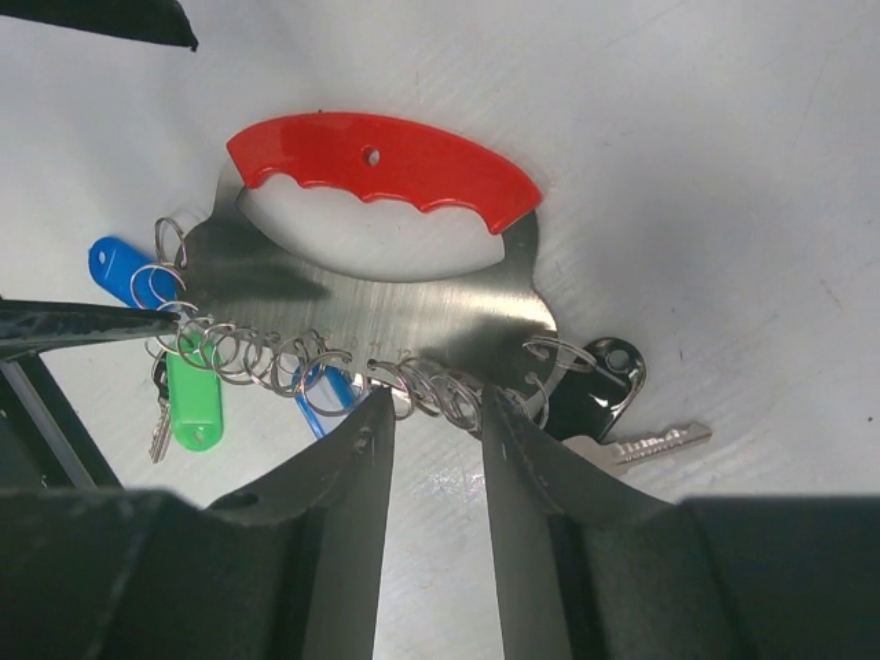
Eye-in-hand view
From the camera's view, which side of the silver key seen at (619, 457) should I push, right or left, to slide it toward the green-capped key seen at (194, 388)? right
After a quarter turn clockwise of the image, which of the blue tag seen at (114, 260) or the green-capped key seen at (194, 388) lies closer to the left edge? the green-capped key
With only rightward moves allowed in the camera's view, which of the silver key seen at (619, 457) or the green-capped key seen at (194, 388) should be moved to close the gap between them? the green-capped key
